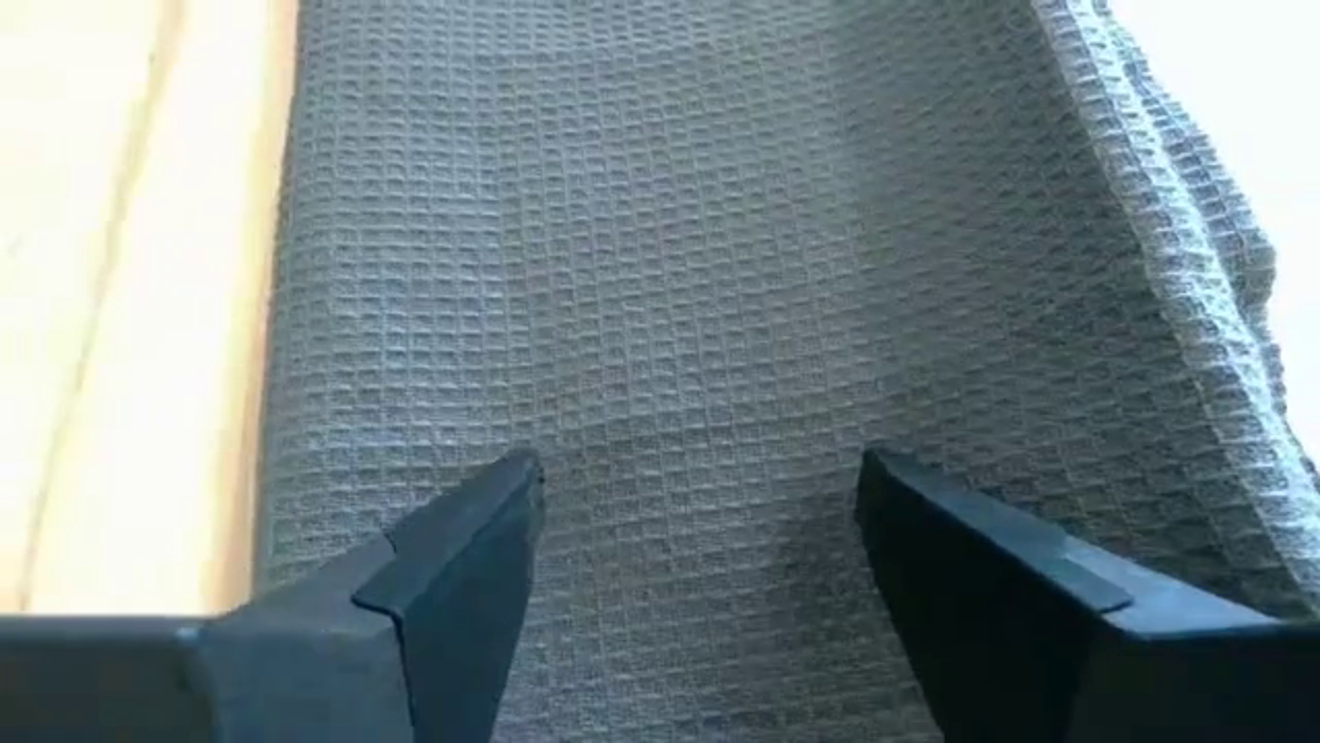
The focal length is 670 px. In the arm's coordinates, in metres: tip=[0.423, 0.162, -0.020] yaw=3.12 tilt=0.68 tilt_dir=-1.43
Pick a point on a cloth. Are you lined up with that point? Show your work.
Cloth: pixel (708, 240)
Spot straight below the gripper: (724, 495)
Error right in the picture ≈ -0.002 m
Error up in the picture ≈ 0.052 m
Picture right, in the arm's axes = (cos(yaw), sin(yaw)) = (cos(3.12), sin(3.12)) = (-1.000, 0.022)
Picture up, in the arm's axes = (-sin(yaw), cos(yaw)) = (-0.022, -1.000)
Move = error right × picture right + error up × picture up = -0.002 × (-1.000, 0.022) + 0.052 × (-0.022, -1.000) = (0.001, -0.052) m
New position = tip + move = (0.423, 0.162) + (0.001, -0.052) = (0.424, 0.110) m
Length of the move = √(0.001² + (-0.052)²) = 0.052 m
Lined up (within 0.02 m)? 0.052 ≥ 0.02, so no
